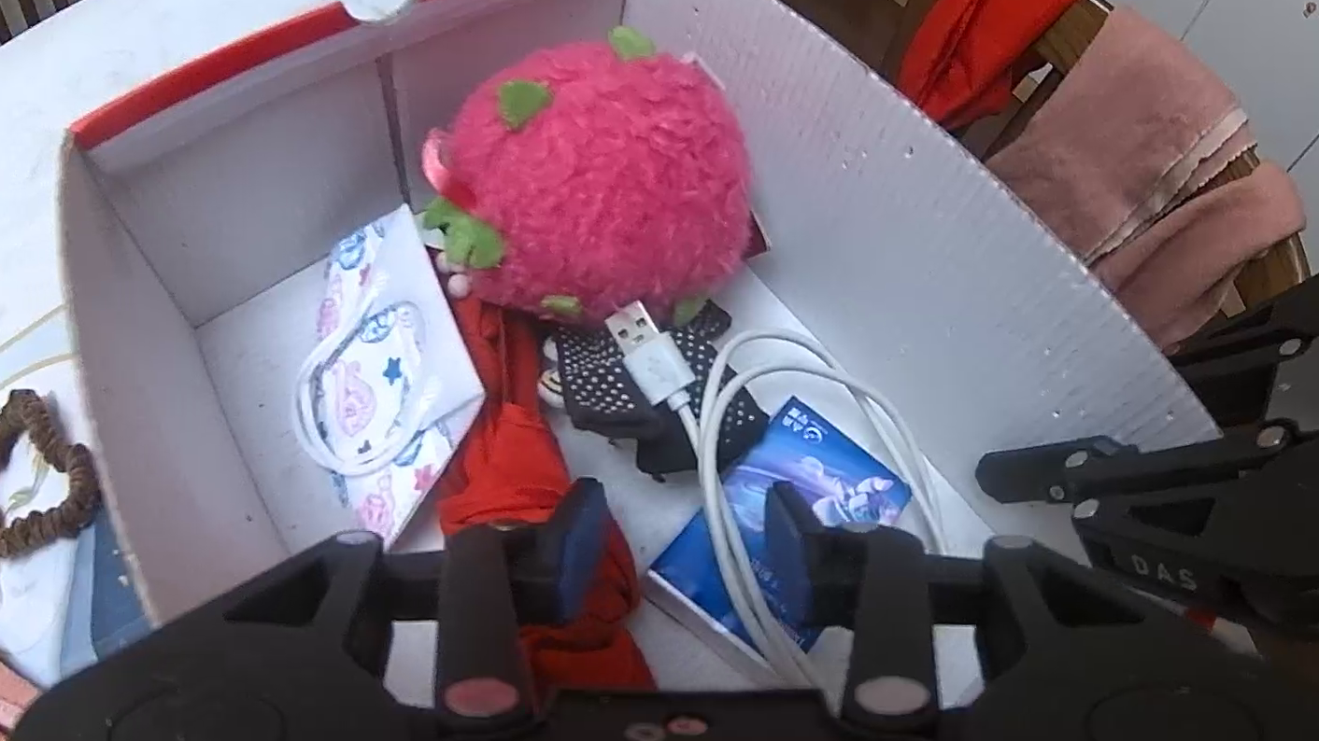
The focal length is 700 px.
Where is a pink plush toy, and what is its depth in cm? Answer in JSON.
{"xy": [588, 176], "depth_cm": 16.2}
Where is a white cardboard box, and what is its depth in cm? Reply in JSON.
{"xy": [208, 193], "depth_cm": 17.1}
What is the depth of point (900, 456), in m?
0.227
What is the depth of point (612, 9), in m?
0.235
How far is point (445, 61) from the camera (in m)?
0.202
